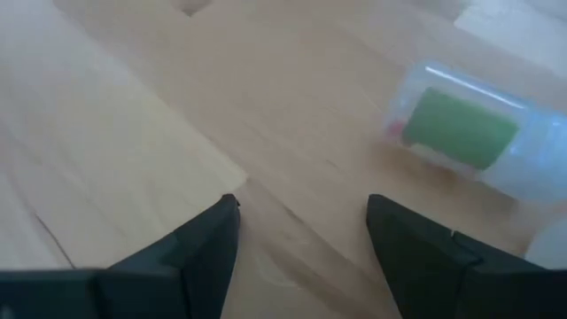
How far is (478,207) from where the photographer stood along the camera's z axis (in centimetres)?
10.4

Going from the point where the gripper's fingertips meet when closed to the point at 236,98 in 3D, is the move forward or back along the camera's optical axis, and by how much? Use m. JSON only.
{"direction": "forward", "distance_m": 0.027}

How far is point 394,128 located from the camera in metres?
0.103

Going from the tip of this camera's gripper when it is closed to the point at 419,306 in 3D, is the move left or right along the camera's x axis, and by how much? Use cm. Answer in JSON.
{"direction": "right", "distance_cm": 2.6}

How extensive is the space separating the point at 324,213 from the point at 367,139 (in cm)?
3.6

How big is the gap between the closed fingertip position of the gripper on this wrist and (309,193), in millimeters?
5

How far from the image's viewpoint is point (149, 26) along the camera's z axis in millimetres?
163

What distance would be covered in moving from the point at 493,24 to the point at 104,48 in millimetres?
202

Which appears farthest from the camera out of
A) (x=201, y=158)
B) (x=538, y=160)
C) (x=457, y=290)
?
(x=201, y=158)

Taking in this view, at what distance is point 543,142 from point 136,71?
170mm

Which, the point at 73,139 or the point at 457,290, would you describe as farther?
the point at 73,139

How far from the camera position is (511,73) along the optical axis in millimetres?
126

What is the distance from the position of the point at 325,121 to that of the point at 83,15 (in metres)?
0.161

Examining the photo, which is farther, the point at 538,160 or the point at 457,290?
the point at 538,160

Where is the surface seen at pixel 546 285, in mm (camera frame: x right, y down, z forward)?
(42, 20, 45)

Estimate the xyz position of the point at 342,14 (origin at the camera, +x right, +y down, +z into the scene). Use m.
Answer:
(0.033, -0.079, 0.157)

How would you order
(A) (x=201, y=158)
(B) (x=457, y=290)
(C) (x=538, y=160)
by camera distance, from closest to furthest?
1. (B) (x=457, y=290)
2. (C) (x=538, y=160)
3. (A) (x=201, y=158)

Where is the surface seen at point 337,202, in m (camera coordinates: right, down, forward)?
(0.020, 0.016, 0.107)

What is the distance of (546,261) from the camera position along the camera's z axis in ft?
0.314

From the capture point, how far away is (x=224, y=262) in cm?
8.1

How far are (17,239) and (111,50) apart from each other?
0.101m

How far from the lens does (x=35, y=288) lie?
0.111 feet

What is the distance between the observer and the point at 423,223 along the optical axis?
0.262 ft

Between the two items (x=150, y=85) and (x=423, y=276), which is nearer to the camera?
(x=423, y=276)

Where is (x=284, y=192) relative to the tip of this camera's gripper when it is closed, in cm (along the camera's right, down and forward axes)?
(-1.0, -0.5, 0.2)

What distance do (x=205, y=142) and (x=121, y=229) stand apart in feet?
0.156

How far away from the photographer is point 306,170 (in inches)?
4.46
